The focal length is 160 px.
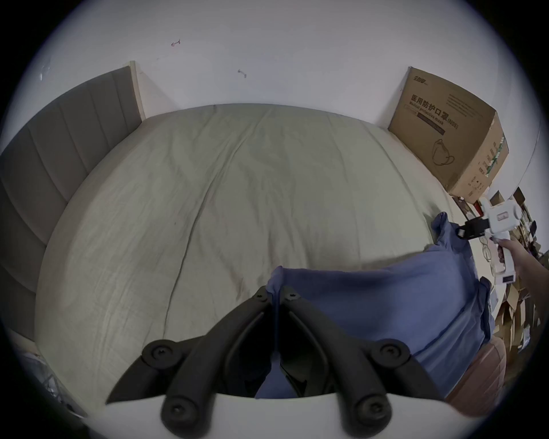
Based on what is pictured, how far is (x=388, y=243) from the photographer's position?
248 millimetres

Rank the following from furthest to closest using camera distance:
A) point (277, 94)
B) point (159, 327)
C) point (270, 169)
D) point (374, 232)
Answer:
point (277, 94) → point (270, 169) → point (374, 232) → point (159, 327)

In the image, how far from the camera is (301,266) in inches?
8.36

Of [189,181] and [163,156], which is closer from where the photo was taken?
[189,181]

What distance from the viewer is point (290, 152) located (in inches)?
15.23

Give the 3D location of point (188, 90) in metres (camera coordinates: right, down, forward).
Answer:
(-0.448, -0.671, 0.582)

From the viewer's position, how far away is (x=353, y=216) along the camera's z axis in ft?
0.905

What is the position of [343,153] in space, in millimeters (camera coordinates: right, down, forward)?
(203, -198, 425)

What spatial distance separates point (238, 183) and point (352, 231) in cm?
22.2

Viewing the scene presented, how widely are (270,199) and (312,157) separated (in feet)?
0.624

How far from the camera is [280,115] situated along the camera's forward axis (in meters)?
0.578

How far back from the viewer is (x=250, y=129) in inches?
18.21

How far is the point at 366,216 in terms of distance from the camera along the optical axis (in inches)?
11.00

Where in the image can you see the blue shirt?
(386, 297)

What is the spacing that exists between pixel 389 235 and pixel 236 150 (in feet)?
1.275

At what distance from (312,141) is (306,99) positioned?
479 mm

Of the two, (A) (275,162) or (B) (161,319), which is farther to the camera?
(A) (275,162)

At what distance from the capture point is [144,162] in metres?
0.334
